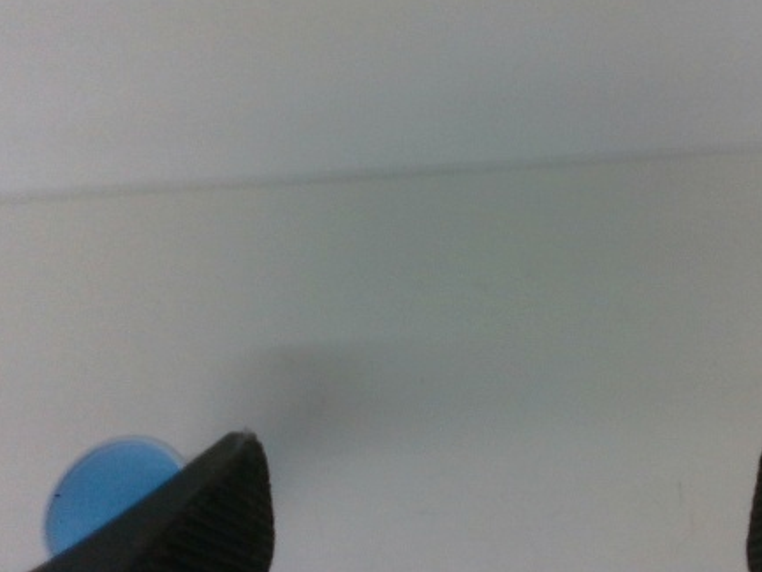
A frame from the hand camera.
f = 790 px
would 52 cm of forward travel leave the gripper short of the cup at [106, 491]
no

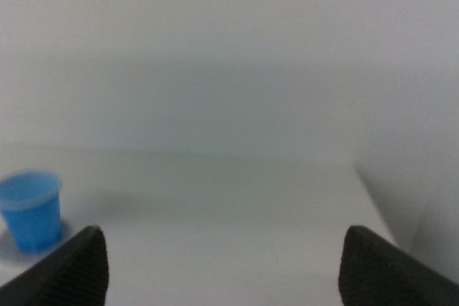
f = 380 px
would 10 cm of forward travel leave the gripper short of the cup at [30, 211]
yes

